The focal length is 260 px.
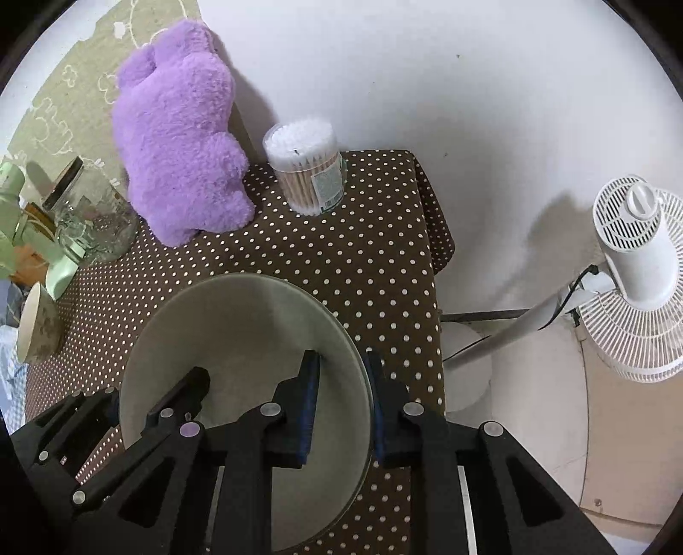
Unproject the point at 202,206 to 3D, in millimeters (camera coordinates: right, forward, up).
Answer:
(-114, 189, 72)

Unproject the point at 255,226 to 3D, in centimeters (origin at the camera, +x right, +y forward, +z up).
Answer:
(-7.9, 23.3, 6.2)

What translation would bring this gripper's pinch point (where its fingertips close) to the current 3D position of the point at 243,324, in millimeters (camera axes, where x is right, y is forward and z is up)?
(-54, 10, 19)

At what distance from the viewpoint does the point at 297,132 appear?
0.571ft

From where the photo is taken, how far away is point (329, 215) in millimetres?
225

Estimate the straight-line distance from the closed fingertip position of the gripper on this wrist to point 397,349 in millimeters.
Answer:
56

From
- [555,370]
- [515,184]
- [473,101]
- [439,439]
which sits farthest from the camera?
[555,370]

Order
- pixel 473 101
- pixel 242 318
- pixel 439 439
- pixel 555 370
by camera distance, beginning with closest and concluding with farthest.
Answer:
1. pixel 439 439
2. pixel 242 318
3. pixel 473 101
4. pixel 555 370

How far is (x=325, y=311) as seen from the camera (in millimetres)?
113

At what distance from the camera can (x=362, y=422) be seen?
0.301 ft

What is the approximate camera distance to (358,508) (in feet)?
0.422

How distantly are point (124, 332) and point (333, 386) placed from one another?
0.239 metres

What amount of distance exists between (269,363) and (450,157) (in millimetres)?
299

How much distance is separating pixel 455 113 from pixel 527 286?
0.578 m

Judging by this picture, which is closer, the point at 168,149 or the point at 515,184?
the point at 168,149

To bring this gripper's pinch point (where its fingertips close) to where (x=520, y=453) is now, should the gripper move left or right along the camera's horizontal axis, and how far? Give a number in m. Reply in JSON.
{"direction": "right", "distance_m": 0.051}

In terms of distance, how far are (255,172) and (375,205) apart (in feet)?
0.480

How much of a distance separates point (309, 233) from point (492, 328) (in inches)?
33.53

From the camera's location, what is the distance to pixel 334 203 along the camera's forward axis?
0.221 metres

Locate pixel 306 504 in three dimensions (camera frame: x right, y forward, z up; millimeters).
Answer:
(-15, 88, -93)

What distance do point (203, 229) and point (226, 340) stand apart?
131mm

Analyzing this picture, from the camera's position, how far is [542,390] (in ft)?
2.376

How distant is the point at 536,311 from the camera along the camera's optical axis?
0.348 m

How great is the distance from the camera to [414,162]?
0.885 ft

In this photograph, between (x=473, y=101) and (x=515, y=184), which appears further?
(x=515, y=184)

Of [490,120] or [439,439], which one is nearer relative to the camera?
[439,439]

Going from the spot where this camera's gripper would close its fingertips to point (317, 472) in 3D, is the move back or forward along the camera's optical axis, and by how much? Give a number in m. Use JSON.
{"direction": "back", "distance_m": 0.029}
